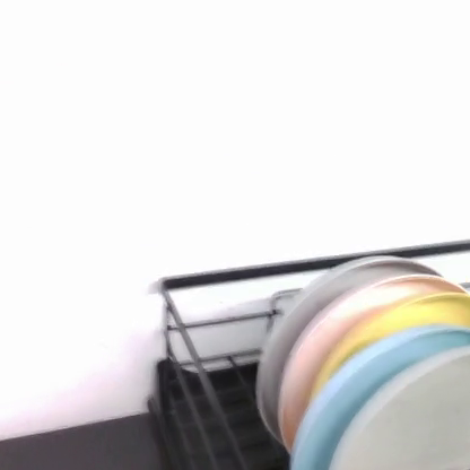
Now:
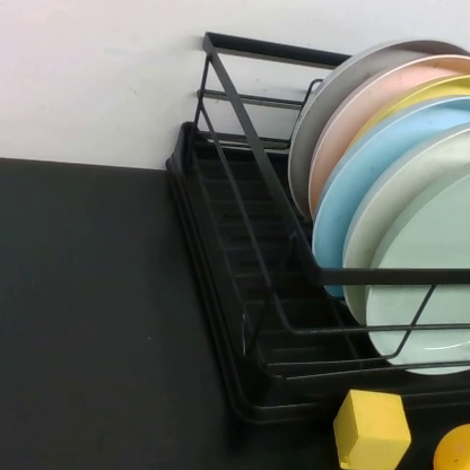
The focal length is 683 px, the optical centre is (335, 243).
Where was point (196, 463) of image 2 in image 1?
out of view
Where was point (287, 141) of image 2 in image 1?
[258, 350]
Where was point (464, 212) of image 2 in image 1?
[436, 439]
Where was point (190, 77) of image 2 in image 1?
[155, 317]
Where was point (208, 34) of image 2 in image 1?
[163, 280]
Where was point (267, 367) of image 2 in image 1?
out of view
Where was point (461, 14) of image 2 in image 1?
[405, 197]
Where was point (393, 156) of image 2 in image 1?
[353, 402]
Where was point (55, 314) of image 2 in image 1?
out of view
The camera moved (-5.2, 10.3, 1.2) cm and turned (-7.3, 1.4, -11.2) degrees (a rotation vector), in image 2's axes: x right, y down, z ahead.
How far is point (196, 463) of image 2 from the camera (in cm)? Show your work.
Match in image 1: out of view, so can't triangulate
Estimated depth ≈ 39.6 cm
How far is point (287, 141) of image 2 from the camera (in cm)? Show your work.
Match in image 1: (258, 350)
Lens distortion: small
Without the rotation = (258, 350) rotated by (7.3, -1.4, 11.2) degrees = (231, 244)
Disparity in y = 244 - 141 = 103 px
Pixels from centre = 244 - 243 = 1 px
Depth = (focal length * move down - pixels from centre * move ahead) / disparity = (683 * 10.3 - 1 * 1.2) / 103 = (7034.9 - 1.2) / 103 = 7033.7 / 103 = 68.3 cm
